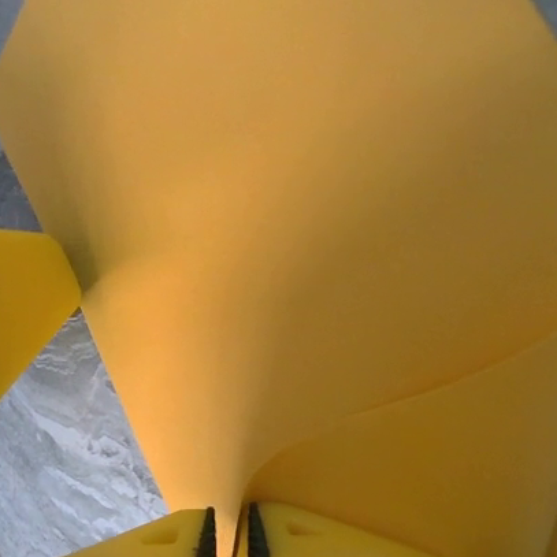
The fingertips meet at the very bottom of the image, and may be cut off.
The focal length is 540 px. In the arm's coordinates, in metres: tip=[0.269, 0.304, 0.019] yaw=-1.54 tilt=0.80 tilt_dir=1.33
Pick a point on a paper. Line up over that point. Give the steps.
Paper: pixel (335, 233)
Where the gripper would land: (246, 523)
Gap right in the image ≈ 0.017 m
Gap up in the image ≈ 0.052 m
Image right, in the arm's axes = (cos(yaw), sin(yaw)) = (cos(-1.54), sin(-1.54)) = (0.031, -1.000)
Image up, in the arm's axes = (-sin(yaw), cos(yaw)) = (1.000, 0.031)
Move = gap right × image right + gap up × image up = 0.017 × (0.031, -1.000) + 0.052 × (1.000, 0.031) = (0.053, -0.015) m
Goal = tip + move = (0.269, 0.304) + (0.053, -0.015) = (0.322, 0.289) m
Length of the move = √(0.053² + (-0.015)²) = 0.055 m
Lined up before moving (within 0.02 m)? 0.055 ≥ 0.02, so no
